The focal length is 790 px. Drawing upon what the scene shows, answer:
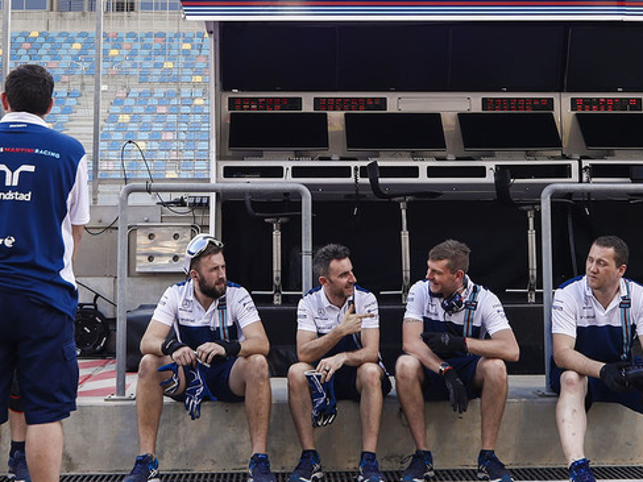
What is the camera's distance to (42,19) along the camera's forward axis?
7513 millimetres

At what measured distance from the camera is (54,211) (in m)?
2.73

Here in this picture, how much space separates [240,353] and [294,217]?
2.51 m

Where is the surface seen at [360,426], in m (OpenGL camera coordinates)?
(0.19, -0.93, -3.92)

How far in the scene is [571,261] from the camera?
6363mm

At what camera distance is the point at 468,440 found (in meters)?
3.96

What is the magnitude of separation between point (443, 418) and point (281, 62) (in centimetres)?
395

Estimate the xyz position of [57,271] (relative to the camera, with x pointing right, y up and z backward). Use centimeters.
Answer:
(-92, -11, -272)

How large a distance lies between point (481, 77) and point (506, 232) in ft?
5.01

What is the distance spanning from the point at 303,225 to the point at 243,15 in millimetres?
2309

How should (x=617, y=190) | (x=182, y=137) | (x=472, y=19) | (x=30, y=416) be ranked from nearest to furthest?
(x=30, y=416)
(x=617, y=190)
(x=472, y=19)
(x=182, y=137)

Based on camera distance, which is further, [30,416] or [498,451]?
[498,451]

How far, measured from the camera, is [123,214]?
4.25 meters

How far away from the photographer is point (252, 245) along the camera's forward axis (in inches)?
253

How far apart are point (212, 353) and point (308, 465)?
2.25 feet

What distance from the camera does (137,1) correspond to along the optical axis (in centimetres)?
739

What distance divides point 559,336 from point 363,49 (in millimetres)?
3785

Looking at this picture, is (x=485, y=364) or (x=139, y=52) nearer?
(x=485, y=364)

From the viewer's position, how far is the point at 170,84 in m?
7.45

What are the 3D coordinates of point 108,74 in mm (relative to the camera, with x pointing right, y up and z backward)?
(-1946, 1522, -7185)

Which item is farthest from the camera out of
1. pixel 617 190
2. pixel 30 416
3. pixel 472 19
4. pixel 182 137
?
pixel 182 137

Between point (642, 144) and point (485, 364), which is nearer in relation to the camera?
point (485, 364)

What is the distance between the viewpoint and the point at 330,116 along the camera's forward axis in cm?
703
